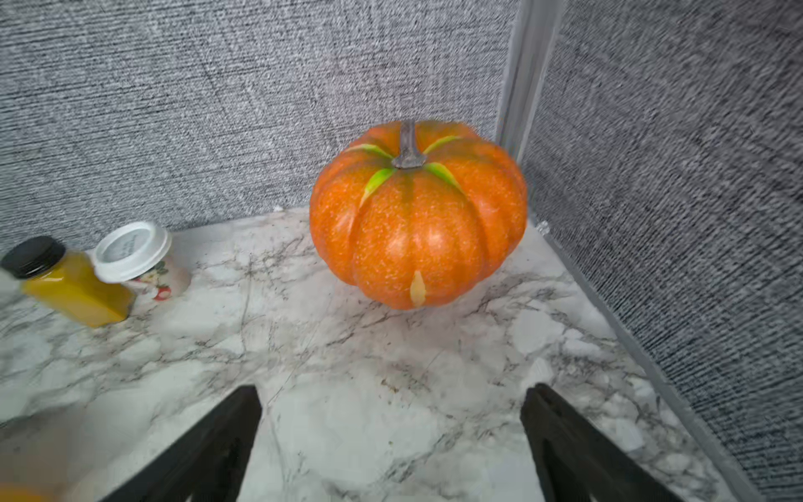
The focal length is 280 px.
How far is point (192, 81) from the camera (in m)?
0.32
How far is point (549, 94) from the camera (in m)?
0.37
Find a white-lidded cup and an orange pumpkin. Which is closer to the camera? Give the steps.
White-lidded cup: pixel (135, 261), depth ~ 29.5 cm
Orange pumpkin: pixel (418, 217), depth ~ 22.3 cm
Comparison: 22.3 < 29.5
Closer: orange pumpkin
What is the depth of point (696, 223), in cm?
24.0
